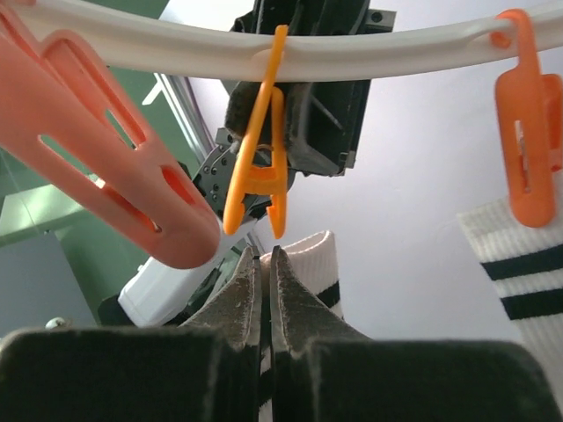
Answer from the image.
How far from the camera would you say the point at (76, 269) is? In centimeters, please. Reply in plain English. It's 201.4 centimeters away.
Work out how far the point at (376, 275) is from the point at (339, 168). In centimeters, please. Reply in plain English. The distance is about 45.8 centimeters.
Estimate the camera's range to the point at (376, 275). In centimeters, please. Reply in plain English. 61.9 centimeters.
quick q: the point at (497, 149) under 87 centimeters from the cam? yes
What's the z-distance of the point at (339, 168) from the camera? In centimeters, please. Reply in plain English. Looks like 19.7 centimeters.
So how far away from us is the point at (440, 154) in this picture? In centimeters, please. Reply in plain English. Roughly 49.7 centimeters.
